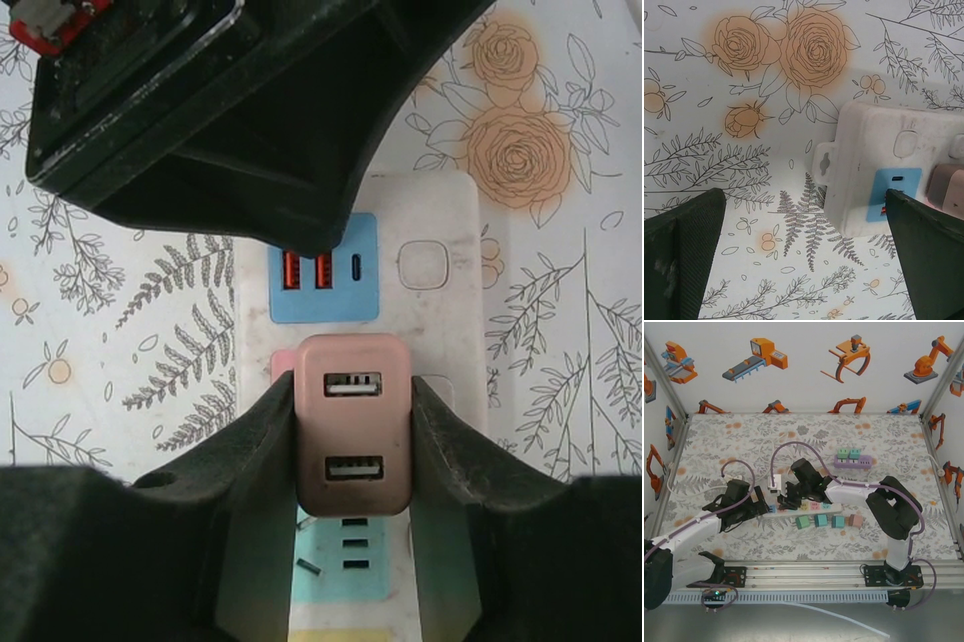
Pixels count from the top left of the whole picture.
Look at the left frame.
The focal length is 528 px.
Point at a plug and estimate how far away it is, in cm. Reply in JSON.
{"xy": [355, 425], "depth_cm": 11.6}
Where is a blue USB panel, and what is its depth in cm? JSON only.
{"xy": [323, 269], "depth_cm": 16.2}
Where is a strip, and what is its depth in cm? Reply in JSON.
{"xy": [439, 269], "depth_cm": 16.3}
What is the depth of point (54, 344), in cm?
19.0
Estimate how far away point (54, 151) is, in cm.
8.4
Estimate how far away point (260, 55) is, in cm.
7.2
